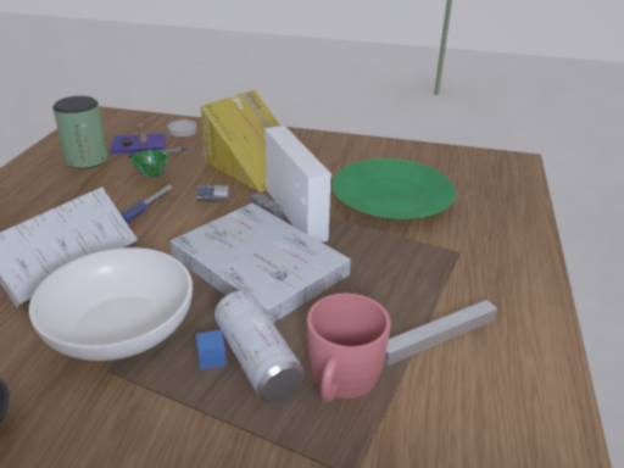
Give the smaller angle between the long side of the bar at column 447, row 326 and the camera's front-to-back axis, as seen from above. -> 60 degrees
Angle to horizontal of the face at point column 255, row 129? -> 34 degrees
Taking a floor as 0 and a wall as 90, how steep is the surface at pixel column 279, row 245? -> 0 degrees
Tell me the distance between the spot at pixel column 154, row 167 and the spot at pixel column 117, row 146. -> 14.3 cm
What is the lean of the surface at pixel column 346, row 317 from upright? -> 3 degrees
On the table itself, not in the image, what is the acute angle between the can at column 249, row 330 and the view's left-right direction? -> 62 degrees
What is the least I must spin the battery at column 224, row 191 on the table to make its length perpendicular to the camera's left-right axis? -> 90 degrees
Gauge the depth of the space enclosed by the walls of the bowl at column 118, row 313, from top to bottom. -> 4.7 cm
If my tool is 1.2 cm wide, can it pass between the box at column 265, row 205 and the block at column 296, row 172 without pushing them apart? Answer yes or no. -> no
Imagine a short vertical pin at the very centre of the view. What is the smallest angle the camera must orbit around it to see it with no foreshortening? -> 34 degrees
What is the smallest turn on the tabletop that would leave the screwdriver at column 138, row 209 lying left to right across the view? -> 63 degrees
